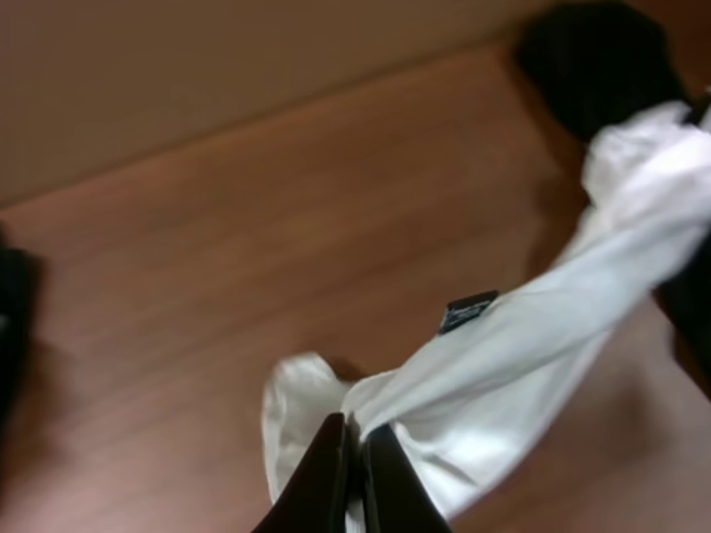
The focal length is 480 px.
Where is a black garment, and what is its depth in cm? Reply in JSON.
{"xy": [591, 52], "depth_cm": 51.8}
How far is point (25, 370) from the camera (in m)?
0.432
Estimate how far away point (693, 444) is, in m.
0.392
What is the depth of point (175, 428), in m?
0.408
